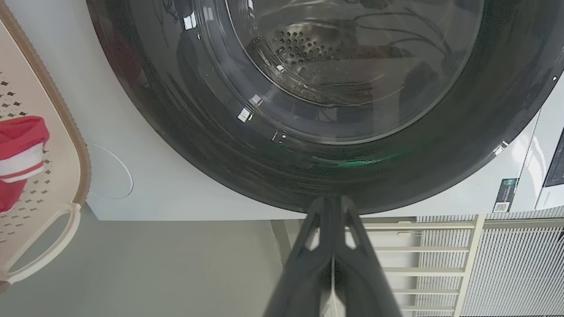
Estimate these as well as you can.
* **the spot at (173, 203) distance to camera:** 52.6 centimeters
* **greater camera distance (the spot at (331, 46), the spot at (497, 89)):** The spot at (331, 46)
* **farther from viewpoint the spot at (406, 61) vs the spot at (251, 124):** The spot at (251, 124)
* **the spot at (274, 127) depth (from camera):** 41.6 centimeters
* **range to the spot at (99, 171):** 50.8 centimeters
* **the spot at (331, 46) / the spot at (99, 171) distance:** 36.9 centimeters
